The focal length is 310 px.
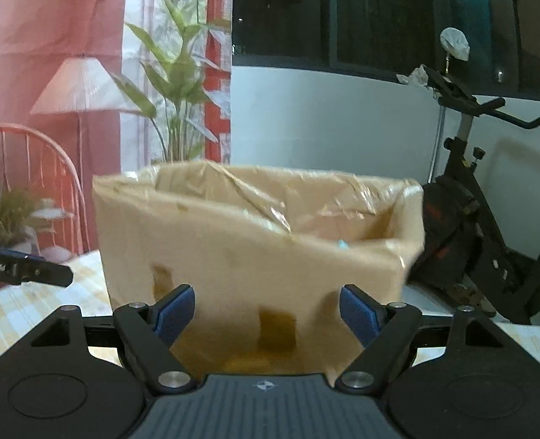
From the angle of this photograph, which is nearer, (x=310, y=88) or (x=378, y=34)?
(x=310, y=88)

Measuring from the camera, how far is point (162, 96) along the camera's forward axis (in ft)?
2.36

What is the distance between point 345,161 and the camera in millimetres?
1400

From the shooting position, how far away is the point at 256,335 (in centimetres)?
21.4

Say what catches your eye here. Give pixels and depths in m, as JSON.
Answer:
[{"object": "cardboard box", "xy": [251, 246], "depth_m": 0.193}]

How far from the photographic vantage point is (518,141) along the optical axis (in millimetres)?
1011

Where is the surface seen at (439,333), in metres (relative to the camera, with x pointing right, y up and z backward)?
(0.051, -0.035, -0.080)

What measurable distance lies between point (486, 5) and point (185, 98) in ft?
5.69

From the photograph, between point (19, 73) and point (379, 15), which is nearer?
point (19, 73)

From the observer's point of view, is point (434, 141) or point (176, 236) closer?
point (176, 236)

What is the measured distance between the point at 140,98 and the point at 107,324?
72.1 cm

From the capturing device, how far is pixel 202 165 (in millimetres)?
429

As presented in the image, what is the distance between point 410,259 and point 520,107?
1389 mm

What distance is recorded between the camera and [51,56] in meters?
0.45

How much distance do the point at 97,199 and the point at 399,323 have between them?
28.8 centimetres

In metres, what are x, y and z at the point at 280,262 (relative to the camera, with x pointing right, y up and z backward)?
(0.006, -0.026, -0.186)

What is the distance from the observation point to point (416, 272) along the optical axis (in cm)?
140.0

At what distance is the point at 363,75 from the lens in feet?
4.41
